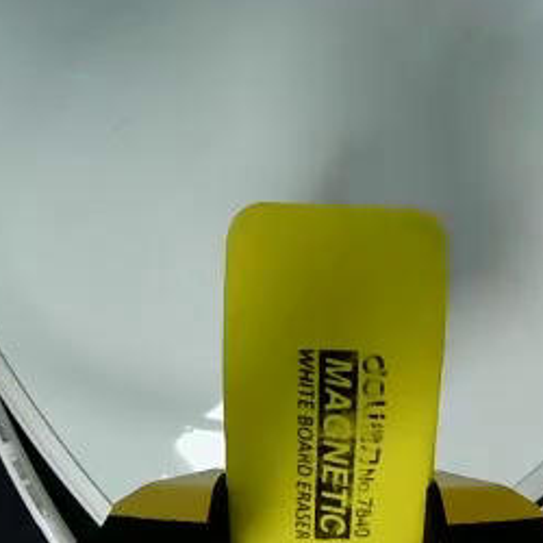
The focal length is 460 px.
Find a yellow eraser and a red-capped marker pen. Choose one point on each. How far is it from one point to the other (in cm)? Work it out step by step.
Yellow eraser: pixel (335, 396), depth ≈ 9.1 cm
Red-capped marker pen: pixel (5, 439), depth ≈ 19.3 cm
Gap in the image plane ≈ 18.7 cm
Depth gap = 19.3 - 9.1 = 10.2 cm
Straight-line distance = sqrt(gap in the image plane^2 + depth gap^2) = sqrt(18.7^2 + 10.2^2) = 21.3 cm
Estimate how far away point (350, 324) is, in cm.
9.2
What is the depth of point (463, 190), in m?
0.197
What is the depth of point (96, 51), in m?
0.195
